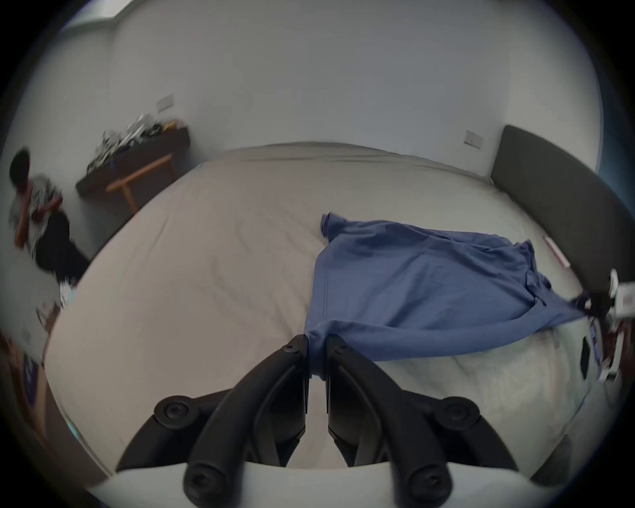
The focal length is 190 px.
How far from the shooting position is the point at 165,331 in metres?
0.215

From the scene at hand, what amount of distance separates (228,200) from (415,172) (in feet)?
2.644

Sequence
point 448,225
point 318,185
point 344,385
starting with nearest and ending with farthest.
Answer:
1. point 344,385
2. point 448,225
3. point 318,185

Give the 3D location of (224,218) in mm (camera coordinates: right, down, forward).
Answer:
(-238, -92, 435)

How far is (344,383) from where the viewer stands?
69 mm

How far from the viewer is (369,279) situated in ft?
0.896

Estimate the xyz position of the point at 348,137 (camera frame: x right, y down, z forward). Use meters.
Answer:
(0.191, -0.723, 0.999)

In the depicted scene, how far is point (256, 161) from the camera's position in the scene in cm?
79.4

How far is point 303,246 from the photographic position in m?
0.364

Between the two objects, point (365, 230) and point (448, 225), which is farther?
point (448, 225)

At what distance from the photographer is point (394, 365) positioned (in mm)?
202

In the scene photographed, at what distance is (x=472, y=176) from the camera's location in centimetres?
92.2

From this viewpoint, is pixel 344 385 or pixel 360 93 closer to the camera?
pixel 344 385

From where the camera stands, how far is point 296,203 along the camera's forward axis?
0.490 m

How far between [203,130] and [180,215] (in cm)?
96.5

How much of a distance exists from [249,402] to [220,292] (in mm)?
268

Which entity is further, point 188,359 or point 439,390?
point 188,359

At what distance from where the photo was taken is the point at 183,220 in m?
0.436

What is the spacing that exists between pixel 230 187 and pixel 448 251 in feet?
2.191

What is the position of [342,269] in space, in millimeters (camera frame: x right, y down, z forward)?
(40, 24, 298)

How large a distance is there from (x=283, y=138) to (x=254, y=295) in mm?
1097

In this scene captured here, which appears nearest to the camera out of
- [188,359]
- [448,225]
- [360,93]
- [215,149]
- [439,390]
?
[439,390]

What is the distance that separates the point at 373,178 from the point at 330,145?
524mm
